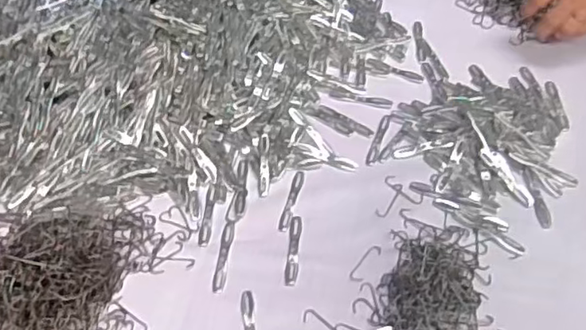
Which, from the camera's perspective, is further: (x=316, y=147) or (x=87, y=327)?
(x=316, y=147)

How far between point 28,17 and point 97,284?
37.0cm

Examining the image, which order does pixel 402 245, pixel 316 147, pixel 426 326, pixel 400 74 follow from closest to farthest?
pixel 426 326
pixel 402 245
pixel 316 147
pixel 400 74

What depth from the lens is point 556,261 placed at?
1.703 ft

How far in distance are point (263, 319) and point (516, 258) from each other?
22.8 cm

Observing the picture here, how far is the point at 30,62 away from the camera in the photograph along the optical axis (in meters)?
0.655

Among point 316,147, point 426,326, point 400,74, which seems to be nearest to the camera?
point 426,326

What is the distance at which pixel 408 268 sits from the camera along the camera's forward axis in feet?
1.679

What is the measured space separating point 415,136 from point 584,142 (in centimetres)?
16.6

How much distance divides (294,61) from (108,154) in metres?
0.231

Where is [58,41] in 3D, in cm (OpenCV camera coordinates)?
(-26.1, -13.7, 66.2)

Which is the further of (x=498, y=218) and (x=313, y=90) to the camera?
(x=313, y=90)

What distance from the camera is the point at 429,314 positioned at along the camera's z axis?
0.486 metres

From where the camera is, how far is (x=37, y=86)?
2.097ft

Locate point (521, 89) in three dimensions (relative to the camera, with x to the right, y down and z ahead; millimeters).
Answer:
(247, -81, 641)

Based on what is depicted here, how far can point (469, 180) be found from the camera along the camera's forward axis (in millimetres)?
576

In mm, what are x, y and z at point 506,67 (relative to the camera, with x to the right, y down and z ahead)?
(240, -109, 668)

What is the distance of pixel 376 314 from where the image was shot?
0.498 metres

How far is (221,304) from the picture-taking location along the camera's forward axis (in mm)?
513

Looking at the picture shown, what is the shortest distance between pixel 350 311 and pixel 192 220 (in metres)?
0.173

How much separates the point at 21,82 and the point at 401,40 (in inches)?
16.94

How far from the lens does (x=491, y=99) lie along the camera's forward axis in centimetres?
62.4

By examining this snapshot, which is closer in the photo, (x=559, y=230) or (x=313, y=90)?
(x=559, y=230)
